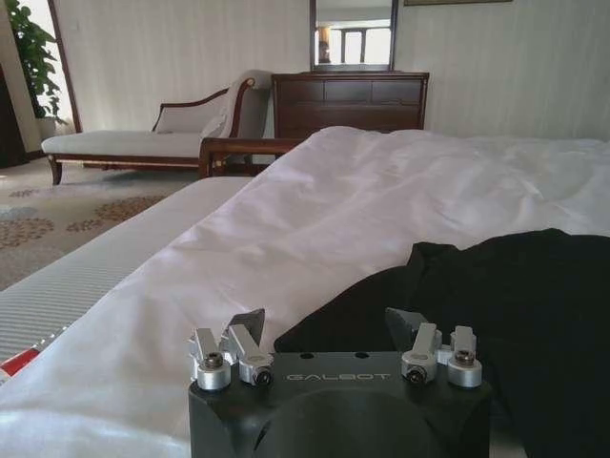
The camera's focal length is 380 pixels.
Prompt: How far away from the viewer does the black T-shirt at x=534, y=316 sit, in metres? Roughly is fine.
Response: approximately 0.29 metres

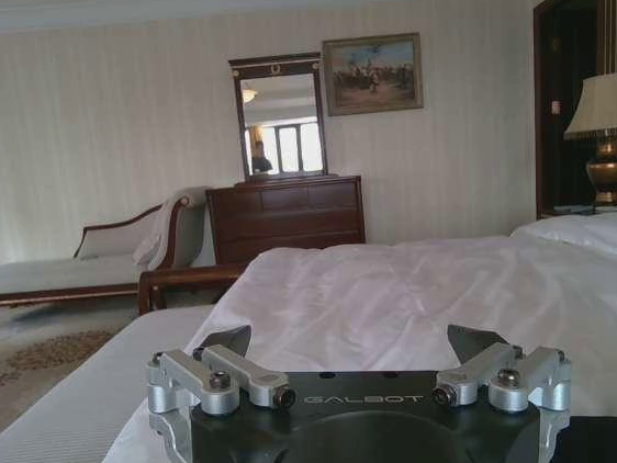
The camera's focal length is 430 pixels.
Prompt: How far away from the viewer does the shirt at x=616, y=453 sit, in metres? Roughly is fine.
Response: approximately 0.41 metres

